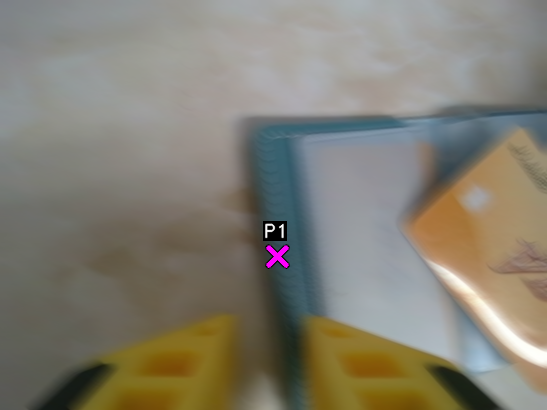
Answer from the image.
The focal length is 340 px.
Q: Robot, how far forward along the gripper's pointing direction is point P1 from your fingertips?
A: 1.1 centimetres.
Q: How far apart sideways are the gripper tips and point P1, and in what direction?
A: Right by 0.2 centimetres.
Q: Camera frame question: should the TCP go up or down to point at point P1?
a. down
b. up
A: b.
